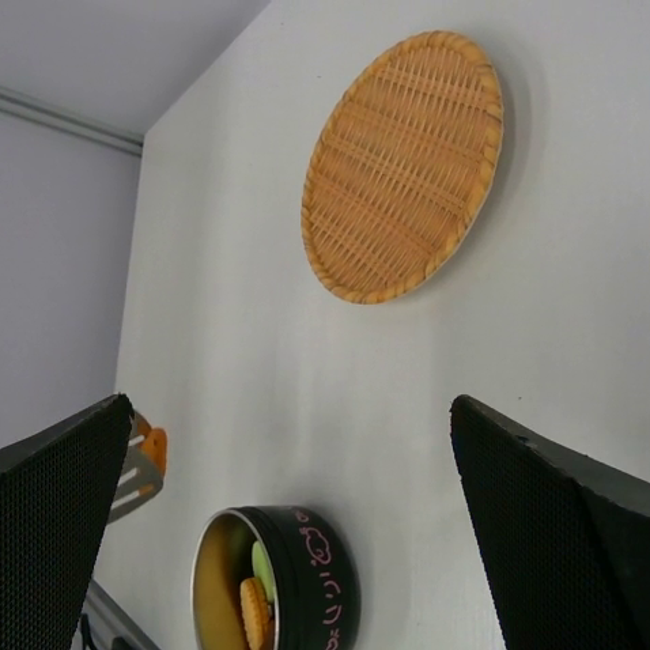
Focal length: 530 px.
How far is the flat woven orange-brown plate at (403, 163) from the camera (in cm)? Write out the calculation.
True size ≈ 17.5 cm
Edge pixels: (334, 294), (471, 39)
Size in the image = √((471 - 334)² + (294 - 39)²) = 289 px
Distance = focal length · true size / size in the image = 530 · 17.5 / 289 = 32.1 cm
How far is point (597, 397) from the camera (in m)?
0.242
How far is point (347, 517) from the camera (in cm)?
36.4
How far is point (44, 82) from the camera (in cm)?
78.3
